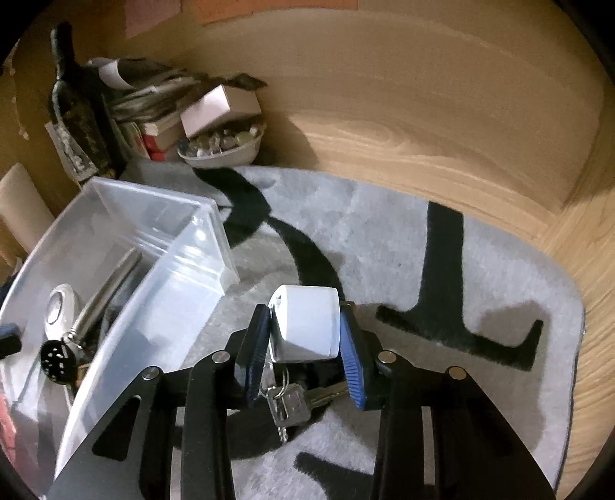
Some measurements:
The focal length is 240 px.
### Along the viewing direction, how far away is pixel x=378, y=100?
Around 8.3 inches

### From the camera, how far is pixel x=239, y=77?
Around 8.1 inches

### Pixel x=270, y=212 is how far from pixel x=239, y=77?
Around 6.5 inches

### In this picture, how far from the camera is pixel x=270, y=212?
Around 8.7 inches

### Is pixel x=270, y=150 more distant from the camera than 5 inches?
Yes

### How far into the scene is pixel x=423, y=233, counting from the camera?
Around 7.9 inches

